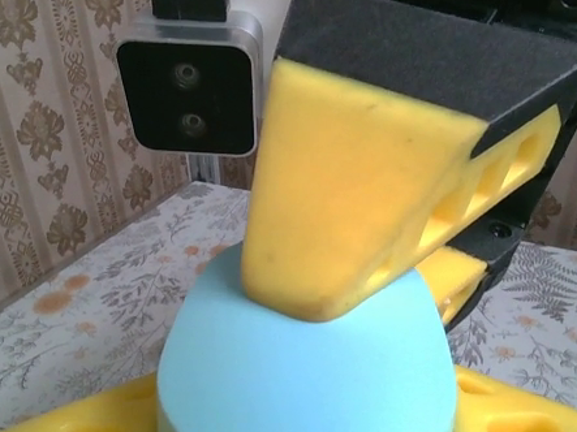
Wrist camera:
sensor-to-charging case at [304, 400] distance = 59 mm.
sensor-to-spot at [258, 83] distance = 157 mm.
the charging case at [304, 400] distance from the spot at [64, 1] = 673 mm.
